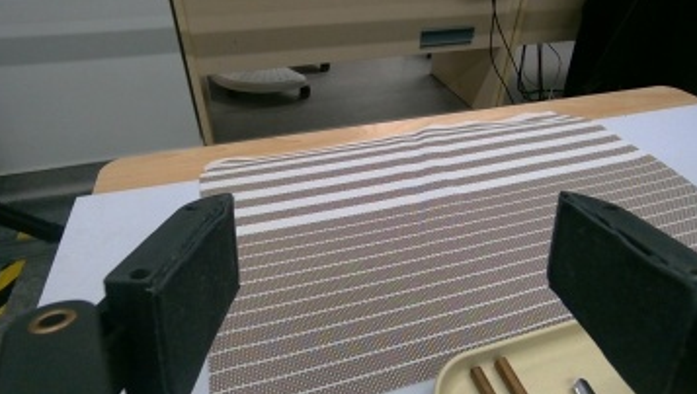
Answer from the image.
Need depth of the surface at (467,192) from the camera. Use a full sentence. The surface at (467,192) is at a depth of 383 mm.
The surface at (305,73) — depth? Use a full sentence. In this image, the depth of the surface at (305,73) is roughly 2151 mm.
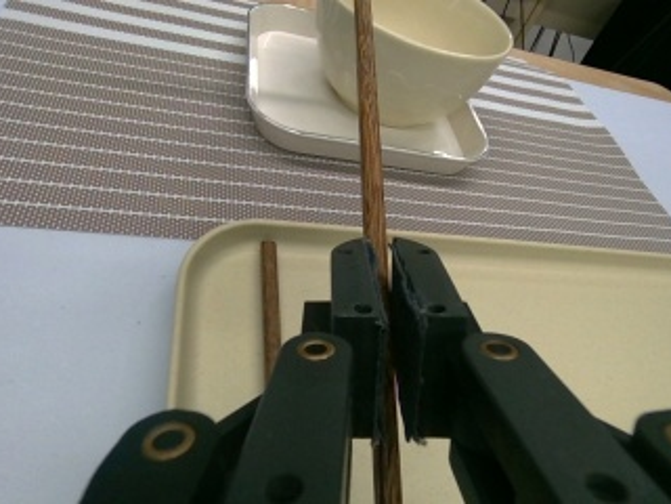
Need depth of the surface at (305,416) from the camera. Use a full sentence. The surface at (305,416) is at a depth of 58 mm.
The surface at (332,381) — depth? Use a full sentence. In this image, the depth of the surface at (332,381) is roughly 65 mm.
